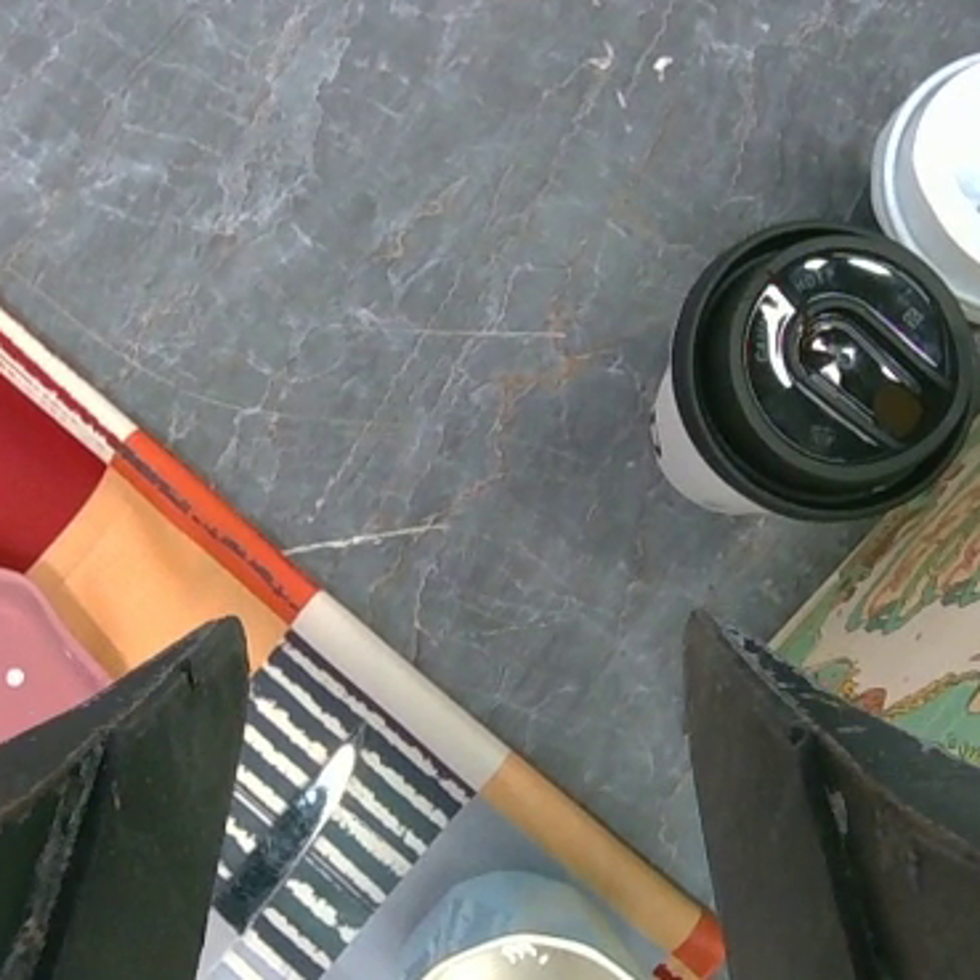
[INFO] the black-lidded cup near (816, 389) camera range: 28.6 centimeters
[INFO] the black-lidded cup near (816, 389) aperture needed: 8.3 centimeters
